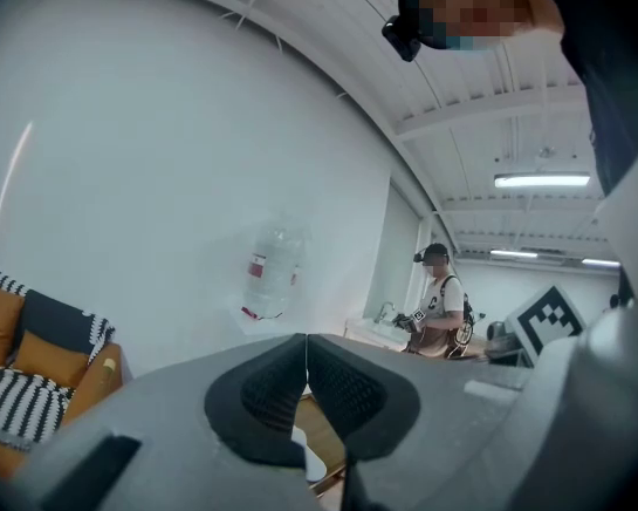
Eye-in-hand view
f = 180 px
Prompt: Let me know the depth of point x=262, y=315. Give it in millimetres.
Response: Around 811mm.

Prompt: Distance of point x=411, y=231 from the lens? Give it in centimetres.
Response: About 289.9cm from the camera.

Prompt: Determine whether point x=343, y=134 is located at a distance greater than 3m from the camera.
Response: no

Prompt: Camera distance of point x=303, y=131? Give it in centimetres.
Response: Looks like 110.2cm.

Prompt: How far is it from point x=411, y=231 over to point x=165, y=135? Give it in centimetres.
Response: ~331.2cm

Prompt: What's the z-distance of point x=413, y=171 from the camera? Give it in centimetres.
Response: It's roughly 217.6cm from the lens.

